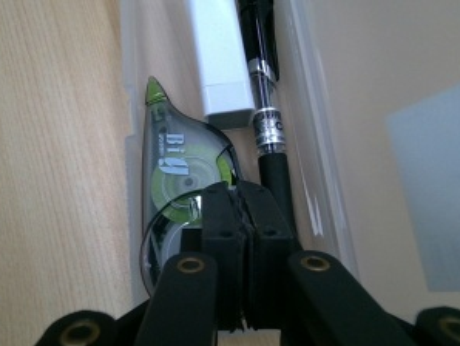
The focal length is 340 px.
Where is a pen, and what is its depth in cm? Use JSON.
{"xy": [267, 130], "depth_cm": 13.2}
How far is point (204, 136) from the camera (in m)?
0.13
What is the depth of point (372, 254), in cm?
13.3
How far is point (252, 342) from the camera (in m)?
0.13
